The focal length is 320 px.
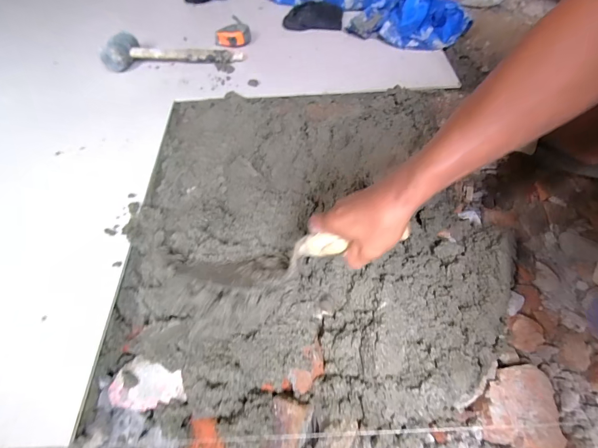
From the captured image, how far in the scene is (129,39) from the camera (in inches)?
28.37

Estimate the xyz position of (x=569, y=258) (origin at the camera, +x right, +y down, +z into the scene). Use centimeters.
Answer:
(40.9, 5.3, 48.9)

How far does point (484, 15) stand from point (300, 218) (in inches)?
33.82

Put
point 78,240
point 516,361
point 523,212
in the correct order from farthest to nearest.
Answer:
point 523,212, point 78,240, point 516,361

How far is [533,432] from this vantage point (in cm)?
35.1

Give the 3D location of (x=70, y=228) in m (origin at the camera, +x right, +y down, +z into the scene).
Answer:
(-0.355, 0.007, 0.502)

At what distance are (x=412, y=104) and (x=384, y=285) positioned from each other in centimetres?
34.8

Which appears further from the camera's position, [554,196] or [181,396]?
[554,196]

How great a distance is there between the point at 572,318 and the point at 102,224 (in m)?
0.687

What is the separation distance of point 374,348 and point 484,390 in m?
0.138

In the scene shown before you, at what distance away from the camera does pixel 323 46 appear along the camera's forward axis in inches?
30.70

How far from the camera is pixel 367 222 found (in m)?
0.324

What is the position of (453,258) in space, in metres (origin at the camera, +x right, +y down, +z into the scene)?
(0.219, 0.049, 0.459)

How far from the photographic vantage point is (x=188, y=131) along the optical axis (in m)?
0.645

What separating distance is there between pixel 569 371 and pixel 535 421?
100 mm

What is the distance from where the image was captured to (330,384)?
1.242ft

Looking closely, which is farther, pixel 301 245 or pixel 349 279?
pixel 349 279

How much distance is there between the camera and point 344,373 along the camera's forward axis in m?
0.389

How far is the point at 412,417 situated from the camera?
35.8 cm

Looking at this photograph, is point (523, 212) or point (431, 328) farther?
point (523, 212)

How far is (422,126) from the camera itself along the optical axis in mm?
561

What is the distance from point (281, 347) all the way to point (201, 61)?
666mm

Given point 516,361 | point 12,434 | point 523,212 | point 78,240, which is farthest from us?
point 523,212
